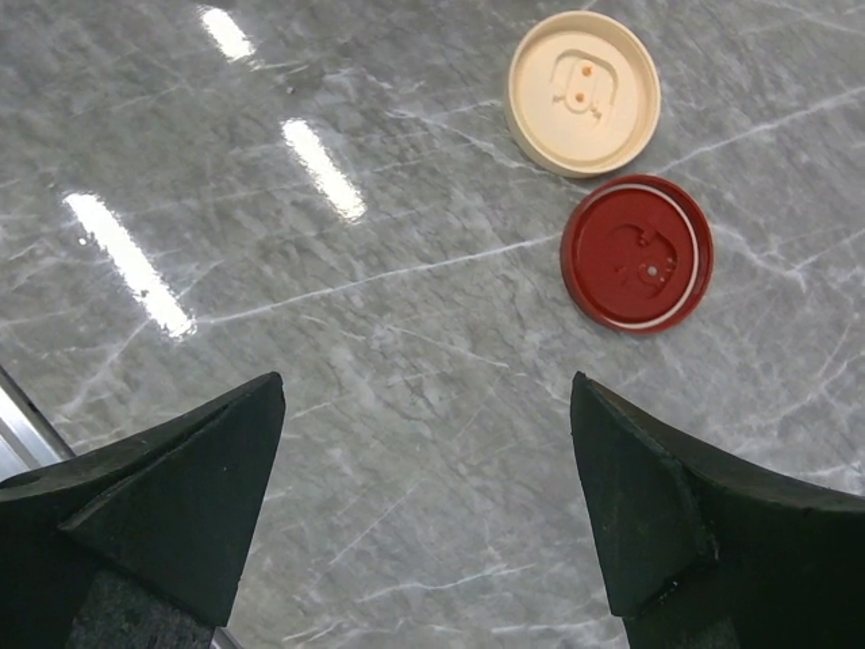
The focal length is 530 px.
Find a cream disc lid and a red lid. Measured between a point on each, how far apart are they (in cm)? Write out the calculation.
Cream disc lid: pixel (584, 87), depth ≈ 39.6 cm
Red lid: pixel (638, 253), depth ≈ 40.4 cm
Gap in the image plane ≈ 13.1 cm
Depth gap = 40.4 - 39.6 = 0.8 cm
Straight-line distance = sqrt(gap in the image plane^2 + depth gap^2) = sqrt(13.1^2 + 0.8^2) = 13.1 cm
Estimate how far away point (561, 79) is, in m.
0.393
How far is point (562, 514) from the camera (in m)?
0.401
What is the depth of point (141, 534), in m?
0.081
